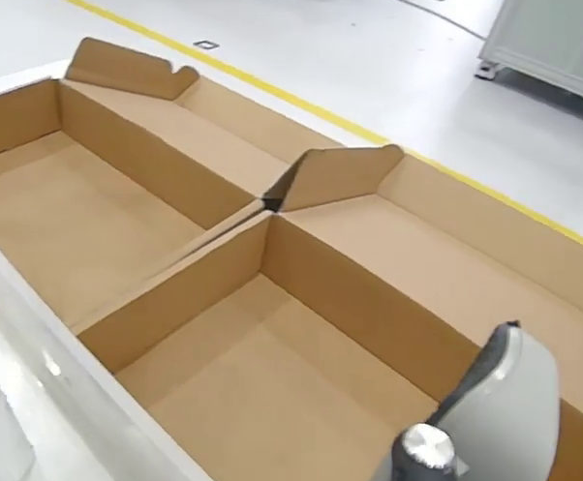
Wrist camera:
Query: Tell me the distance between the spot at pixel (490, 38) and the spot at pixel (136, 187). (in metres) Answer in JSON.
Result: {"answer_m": 2.43}
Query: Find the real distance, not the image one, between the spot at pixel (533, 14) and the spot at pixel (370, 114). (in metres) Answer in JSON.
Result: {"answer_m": 0.90}
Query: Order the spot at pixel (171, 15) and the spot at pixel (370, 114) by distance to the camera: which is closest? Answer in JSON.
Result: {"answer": "spot at pixel (370, 114)"}
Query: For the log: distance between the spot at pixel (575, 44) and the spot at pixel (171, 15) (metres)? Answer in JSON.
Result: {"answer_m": 2.00}
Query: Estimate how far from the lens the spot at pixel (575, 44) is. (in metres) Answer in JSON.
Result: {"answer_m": 2.31}
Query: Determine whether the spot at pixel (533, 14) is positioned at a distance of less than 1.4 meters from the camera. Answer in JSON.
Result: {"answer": false}
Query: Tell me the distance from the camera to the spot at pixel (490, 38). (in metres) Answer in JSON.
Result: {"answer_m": 2.48}
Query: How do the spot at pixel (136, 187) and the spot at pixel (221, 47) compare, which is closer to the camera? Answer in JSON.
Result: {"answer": "spot at pixel (136, 187)"}
